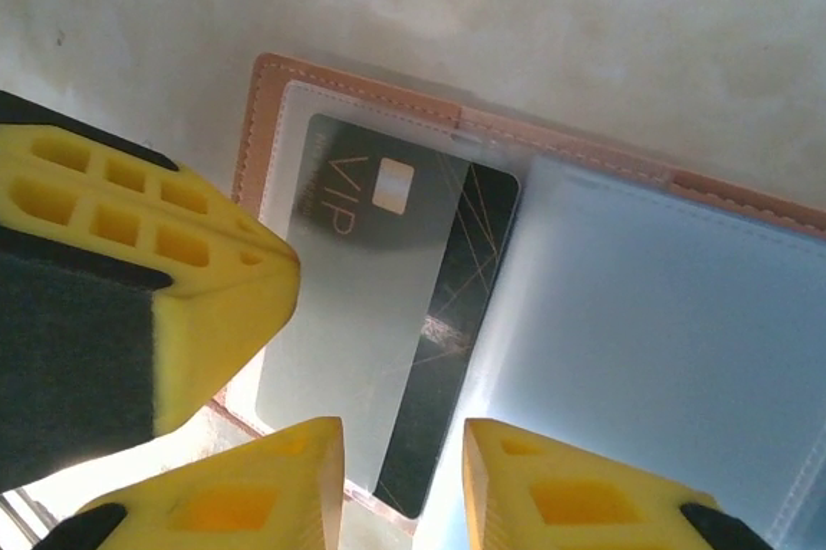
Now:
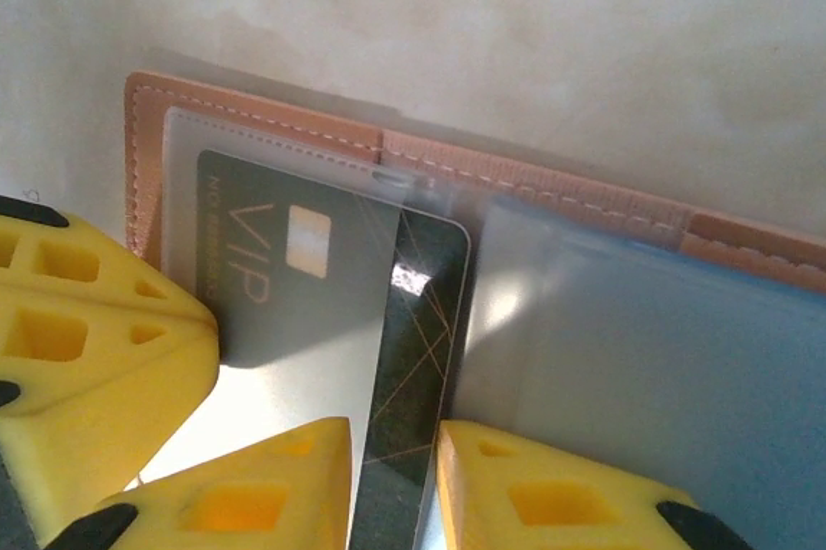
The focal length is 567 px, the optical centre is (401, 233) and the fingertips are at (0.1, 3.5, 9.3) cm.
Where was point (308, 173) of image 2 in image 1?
[399, 133]
